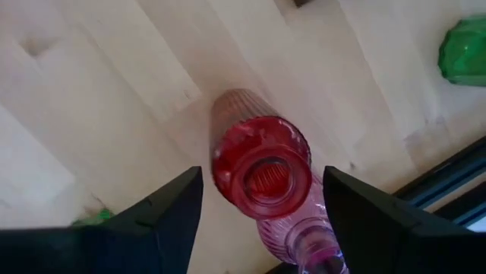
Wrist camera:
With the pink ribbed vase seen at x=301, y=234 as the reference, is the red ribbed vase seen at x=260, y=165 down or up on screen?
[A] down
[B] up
[B]

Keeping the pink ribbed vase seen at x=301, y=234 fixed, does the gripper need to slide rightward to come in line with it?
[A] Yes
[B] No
[A]

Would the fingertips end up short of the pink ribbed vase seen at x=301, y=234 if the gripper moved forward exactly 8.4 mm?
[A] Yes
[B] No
[A]

